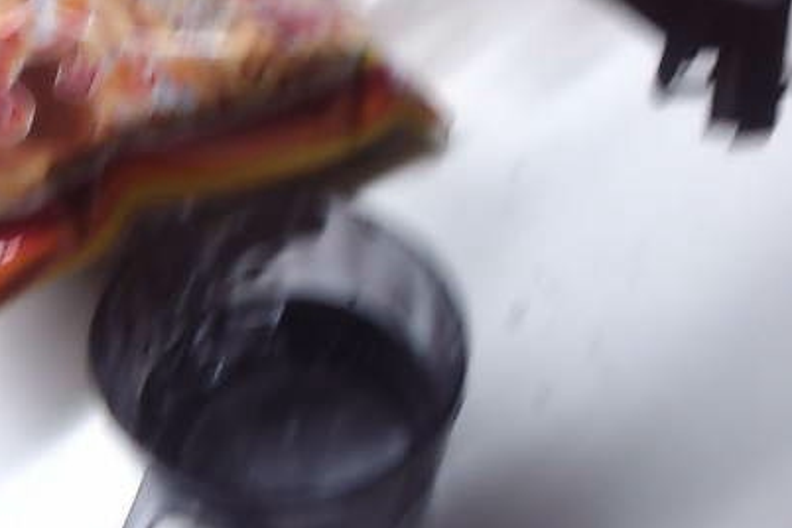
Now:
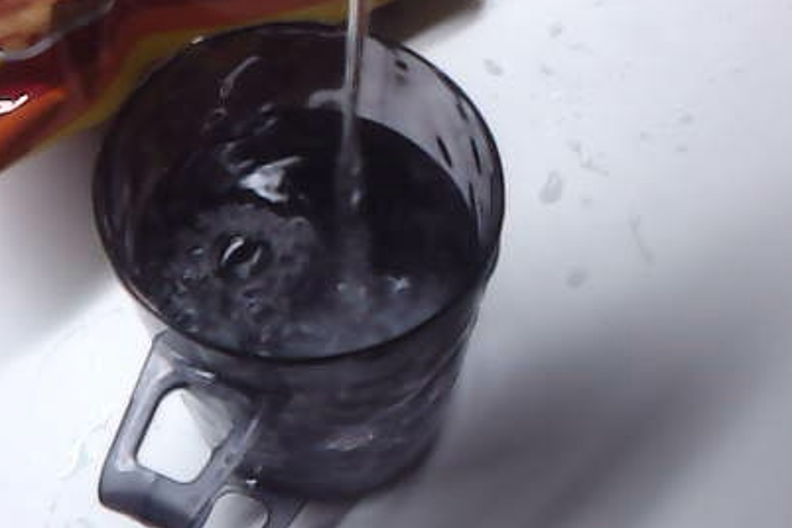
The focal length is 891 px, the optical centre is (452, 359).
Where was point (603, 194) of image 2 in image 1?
[563, 318]
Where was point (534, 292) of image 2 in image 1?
[500, 412]
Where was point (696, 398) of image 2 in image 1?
[655, 512]
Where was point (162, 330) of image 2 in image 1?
[152, 463]
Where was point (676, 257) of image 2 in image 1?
[632, 376]
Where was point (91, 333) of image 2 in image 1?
[76, 461]
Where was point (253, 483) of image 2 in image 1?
out of view
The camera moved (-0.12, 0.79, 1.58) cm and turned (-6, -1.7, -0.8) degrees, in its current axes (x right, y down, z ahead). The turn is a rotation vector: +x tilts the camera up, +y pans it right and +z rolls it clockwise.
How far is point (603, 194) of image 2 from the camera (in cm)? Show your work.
Same point in image 1: (563, 318)
Lens distortion: small
Corrected for the turn = (563, 318) rotated by (6, 1.7, 0.8) degrees = (592, 225)
Disparity in y = 225 - 194 = 31 px
Pixels from centre = 225 - 359 = -134 px
Depth = (focal length * move down - pixels from centre * move ahead) / disparity = (891 * 0.79 - (-134) * 1.58) / 31 = (703.89 - (-211.72)) / 31 = 915.61 / 31 = 29.5 cm
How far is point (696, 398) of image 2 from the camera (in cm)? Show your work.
Same point in image 1: (655, 512)
Lens distortion: small
Corrected for the turn = (655, 512) rotated by (6, 1.7, 0.8) degrees = (679, 421)
Disparity in y = 421 - 398 = 23 px
Pixels from centre = 421 - 359 = 62 px
Depth = (focal length * move down - pixels from centre * move ahead) / disparity = (891 * 0.79 - 62 * 1.58) / 23 = (703.89 - 97.96) / 23 = 605.93 / 23 = 26.3 cm
